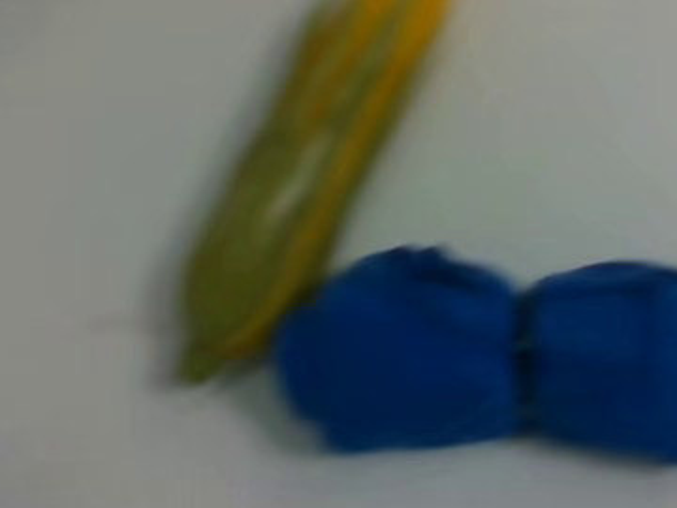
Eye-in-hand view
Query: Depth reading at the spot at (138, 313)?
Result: Somewhere near 46.6cm.
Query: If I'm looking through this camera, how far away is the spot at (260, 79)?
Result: 48.6cm, roughly.
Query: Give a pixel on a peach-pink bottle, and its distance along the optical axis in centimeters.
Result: No peach-pink bottle in view, so I can't say.
